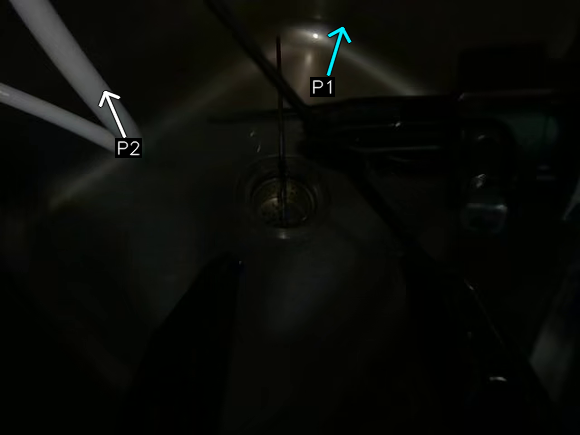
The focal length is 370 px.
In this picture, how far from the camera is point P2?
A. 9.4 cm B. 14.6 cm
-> B
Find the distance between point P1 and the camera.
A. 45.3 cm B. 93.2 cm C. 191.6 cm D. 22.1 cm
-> A
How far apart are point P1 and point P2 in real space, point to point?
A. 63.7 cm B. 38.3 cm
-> B
